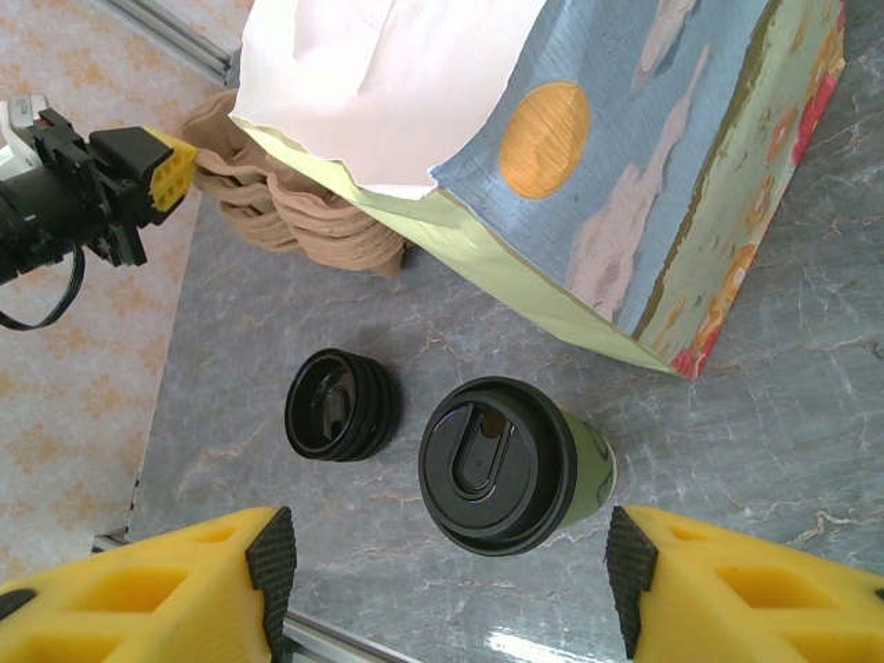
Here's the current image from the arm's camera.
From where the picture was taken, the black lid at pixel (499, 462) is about 26 cm away.
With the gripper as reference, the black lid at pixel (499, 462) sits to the right.
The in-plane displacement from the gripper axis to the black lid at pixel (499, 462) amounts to 2 cm right and 10 cm down.
